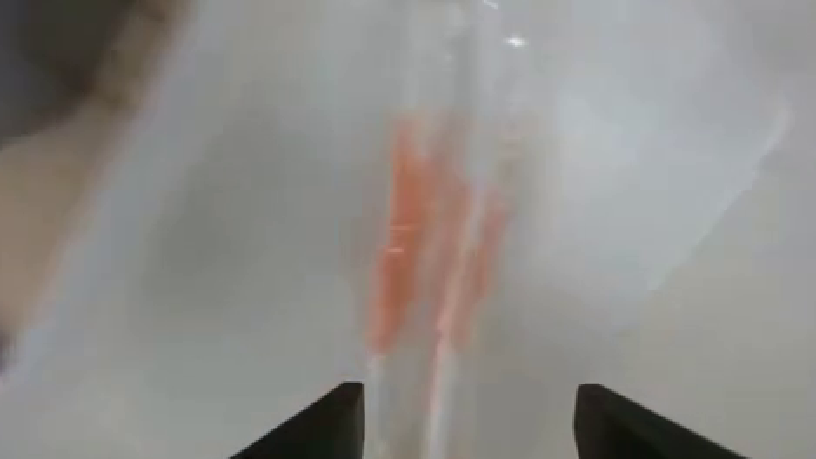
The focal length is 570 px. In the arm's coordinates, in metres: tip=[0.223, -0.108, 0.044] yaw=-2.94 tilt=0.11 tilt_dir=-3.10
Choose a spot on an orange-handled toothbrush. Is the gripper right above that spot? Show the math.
Orange-handled toothbrush: pixel (397, 273)
Spot straight below the gripper: (435, 307)
Error right in the image ≈ -0.010 m
Error up in the image ≈ 0.010 m
Image right, in the arm's axes = (cos(yaw), sin(yaw)) = (cos(-2.94), sin(-2.94)) = (-0.980, -0.200)
Image up, in the arm's axes = (-sin(yaw), cos(yaw)) = (0.200, -0.980)
Move = error right × image right + error up × image up = -0.010 × (-0.980, -0.200) + 0.010 × (0.200, -0.980) = (0.012, -0.008) m
Target = tip + move = (0.223, -0.108) + (0.012, -0.008) = (0.235, -0.116) m
Distance to move = √(0.012² + (-0.008)²) = 0.014 m
Lined up (within 0.02 m)? 0.014 < 0.02, so yes
